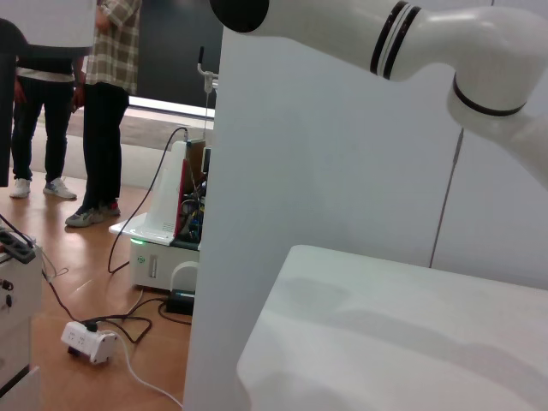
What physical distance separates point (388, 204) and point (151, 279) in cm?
156.5

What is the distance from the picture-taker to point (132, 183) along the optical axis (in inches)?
141.43

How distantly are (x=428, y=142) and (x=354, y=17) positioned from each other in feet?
1.29

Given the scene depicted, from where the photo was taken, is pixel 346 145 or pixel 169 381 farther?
pixel 169 381

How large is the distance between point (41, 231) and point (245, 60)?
218.4 cm

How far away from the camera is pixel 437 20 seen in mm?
356

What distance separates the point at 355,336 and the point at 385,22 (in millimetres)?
300

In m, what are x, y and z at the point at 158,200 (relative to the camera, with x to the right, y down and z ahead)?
(-0.494, -0.026, 2.122)

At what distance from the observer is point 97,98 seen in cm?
252.9

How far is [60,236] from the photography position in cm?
257.4

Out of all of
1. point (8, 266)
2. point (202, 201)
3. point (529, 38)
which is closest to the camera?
point (529, 38)

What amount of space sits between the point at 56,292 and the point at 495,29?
2.02 m

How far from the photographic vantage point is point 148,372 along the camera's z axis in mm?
1649

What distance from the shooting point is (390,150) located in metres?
0.74

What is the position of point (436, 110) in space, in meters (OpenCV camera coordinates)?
(0.215, -0.134, 0.716)

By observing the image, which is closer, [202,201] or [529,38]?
[529,38]

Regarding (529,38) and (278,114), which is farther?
(278,114)

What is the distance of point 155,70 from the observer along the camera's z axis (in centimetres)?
484.3

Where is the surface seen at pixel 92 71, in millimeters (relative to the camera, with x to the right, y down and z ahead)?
(-881, -637, 2455)

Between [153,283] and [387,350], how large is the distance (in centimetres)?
176.3

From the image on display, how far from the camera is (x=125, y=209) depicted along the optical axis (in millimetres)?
3097

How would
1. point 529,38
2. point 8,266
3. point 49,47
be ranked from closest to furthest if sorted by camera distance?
point 49,47 → point 529,38 → point 8,266

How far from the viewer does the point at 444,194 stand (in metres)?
0.74
